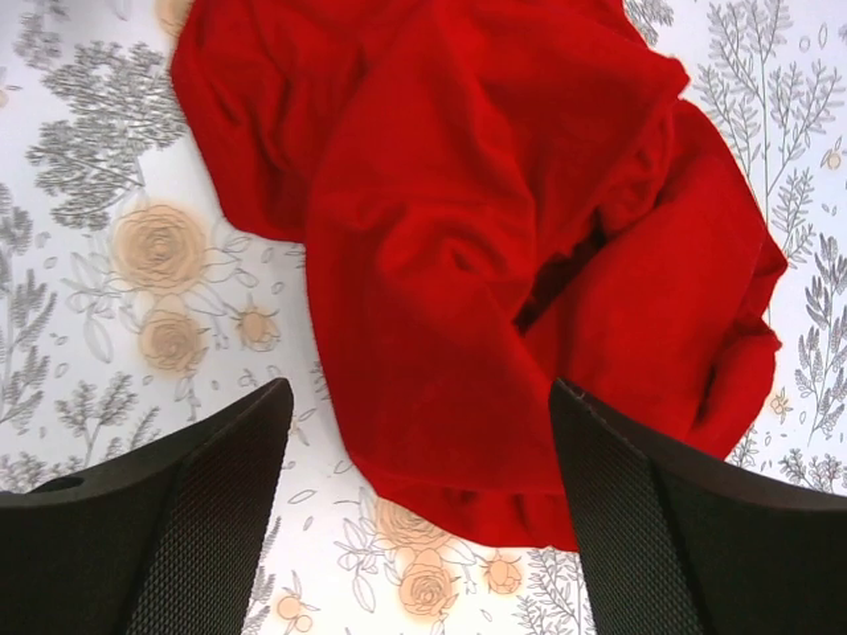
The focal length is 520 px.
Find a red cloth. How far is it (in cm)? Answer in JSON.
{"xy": [507, 197], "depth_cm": 18.8}
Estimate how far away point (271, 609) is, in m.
0.25
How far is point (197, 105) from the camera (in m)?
0.21
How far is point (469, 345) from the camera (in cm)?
17.6
